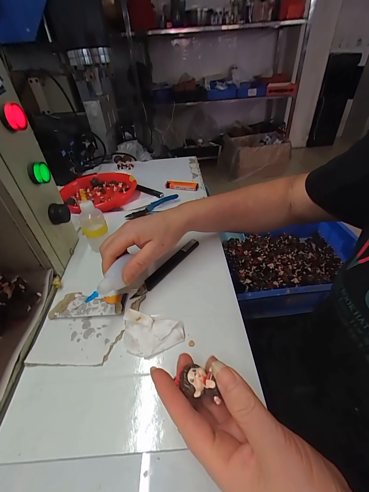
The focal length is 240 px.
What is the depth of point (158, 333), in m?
0.265
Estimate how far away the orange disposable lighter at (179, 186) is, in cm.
59.0
